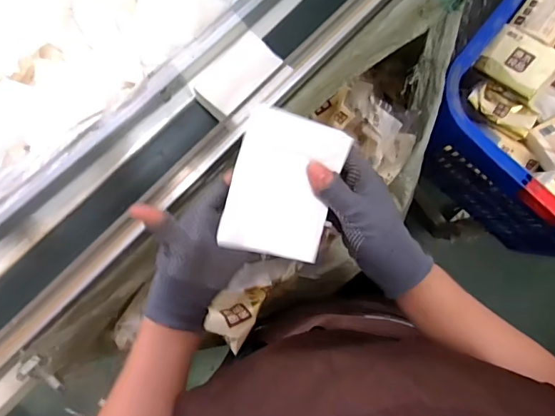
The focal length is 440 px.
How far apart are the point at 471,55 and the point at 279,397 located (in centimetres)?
62.6

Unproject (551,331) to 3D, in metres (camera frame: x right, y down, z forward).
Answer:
(1.117, 0.504, 1.743)

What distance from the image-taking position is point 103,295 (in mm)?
557

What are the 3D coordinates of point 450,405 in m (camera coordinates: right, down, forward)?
(0.110, 0.125, 0.272)

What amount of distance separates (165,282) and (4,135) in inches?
29.65

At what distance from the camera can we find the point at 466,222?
1199 mm

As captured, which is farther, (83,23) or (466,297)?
(83,23)

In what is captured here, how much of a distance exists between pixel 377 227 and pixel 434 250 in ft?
3.883

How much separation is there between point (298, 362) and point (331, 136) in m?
0.189

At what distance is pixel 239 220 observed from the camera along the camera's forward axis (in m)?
0.381

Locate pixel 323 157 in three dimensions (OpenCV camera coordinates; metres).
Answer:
(0.041, -0.044, 0.387)

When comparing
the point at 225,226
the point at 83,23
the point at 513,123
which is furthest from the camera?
the point at 83,23

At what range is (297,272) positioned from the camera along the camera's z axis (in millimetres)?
716

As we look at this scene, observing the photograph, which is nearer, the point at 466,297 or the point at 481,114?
the point at 466,297

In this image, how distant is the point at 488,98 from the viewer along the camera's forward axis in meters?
0.767

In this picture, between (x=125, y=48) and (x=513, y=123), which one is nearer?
(x=513, y=123)

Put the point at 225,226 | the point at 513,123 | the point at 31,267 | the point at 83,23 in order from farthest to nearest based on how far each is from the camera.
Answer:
the point at 83,23 → the point at 513,123 → the point at 31,267 → the point at 225,226

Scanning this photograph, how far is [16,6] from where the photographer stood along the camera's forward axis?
0.961 meters

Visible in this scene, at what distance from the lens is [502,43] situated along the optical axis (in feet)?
2.439

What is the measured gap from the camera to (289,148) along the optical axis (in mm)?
382

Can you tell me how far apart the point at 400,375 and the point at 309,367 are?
6.3 cm

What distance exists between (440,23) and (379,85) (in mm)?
192

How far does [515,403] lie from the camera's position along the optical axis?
11.04 inches
